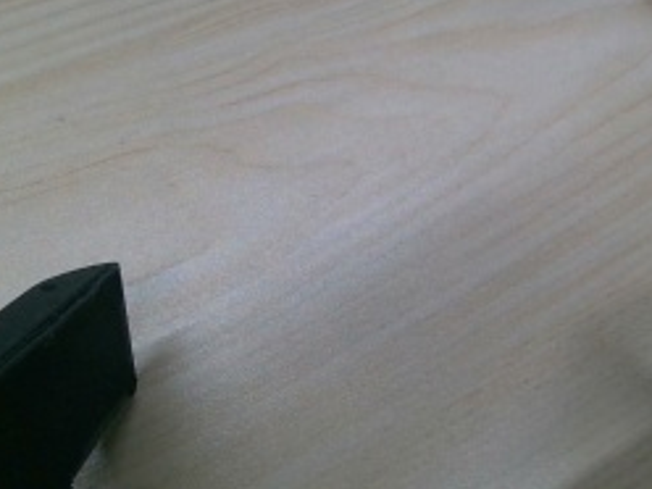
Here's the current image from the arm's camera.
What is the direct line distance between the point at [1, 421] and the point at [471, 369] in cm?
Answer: 7.2 cm
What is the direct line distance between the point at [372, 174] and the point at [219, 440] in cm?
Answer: 6.0 cm
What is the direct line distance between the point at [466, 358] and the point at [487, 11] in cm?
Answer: 8.9 cm
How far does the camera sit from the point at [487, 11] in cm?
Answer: 14.1 cm
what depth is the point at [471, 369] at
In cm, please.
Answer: 10.0 cm
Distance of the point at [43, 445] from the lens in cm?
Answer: 6.6 cm
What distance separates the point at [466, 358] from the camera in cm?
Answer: 10.1 cm
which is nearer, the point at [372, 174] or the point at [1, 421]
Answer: The point at [1, 421]
